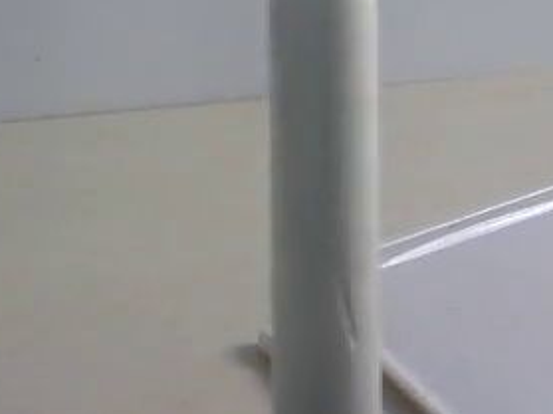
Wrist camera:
Estimate the camera's range to pixel (290, 105).
110 mm
I want to know how far pixel (52, 26) is from the camera.
635 mm
For this image, is the camera closer to pixel (155, 258) or not, when compared with pixel (417, 137)? Write 1 for yes and 0 for no.
1
Please identify which of pixel (230, 224) and pixel (42, 302) is nearest the camera.
pixel (42, 302)
What's the distance to pixel (504, 222) from the camera position?
633 mm
